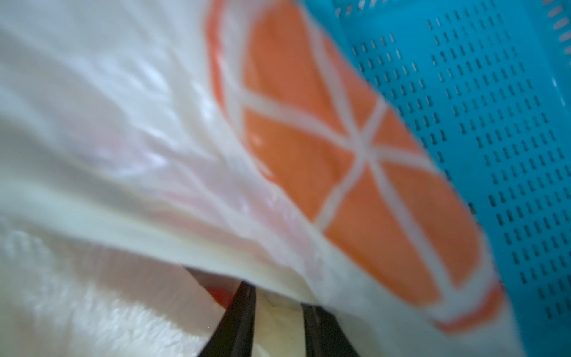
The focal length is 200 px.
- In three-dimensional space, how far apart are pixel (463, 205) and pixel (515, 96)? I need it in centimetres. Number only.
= 10.1
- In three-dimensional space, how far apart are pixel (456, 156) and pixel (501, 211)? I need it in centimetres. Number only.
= 5.5
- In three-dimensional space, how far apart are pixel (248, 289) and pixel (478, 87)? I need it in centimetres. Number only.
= 24.5
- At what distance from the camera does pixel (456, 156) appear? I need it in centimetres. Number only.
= 17.6
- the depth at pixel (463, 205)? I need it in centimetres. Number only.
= 18.0
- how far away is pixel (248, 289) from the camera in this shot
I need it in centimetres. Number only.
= 8.2
